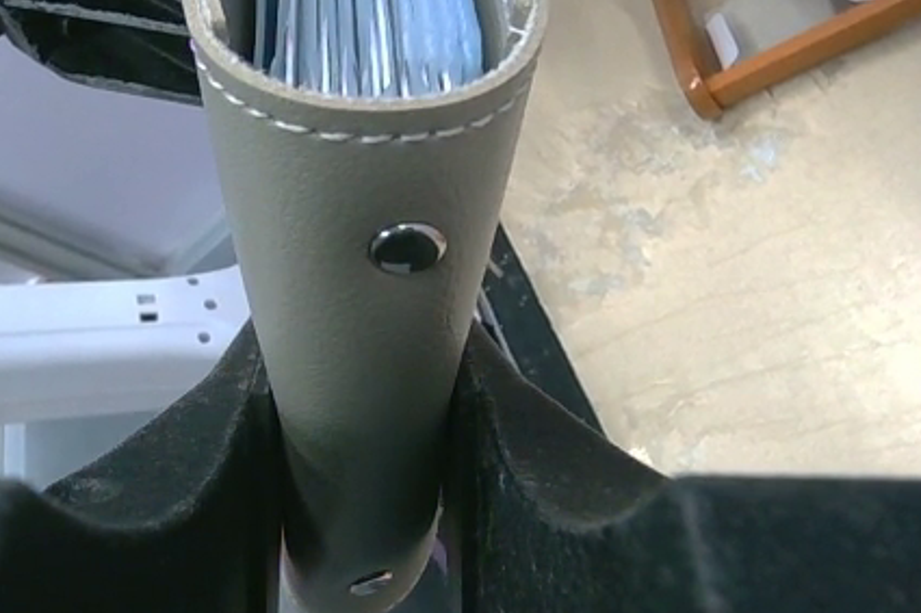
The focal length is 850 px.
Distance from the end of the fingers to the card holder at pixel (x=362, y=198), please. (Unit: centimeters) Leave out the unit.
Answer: 8.0
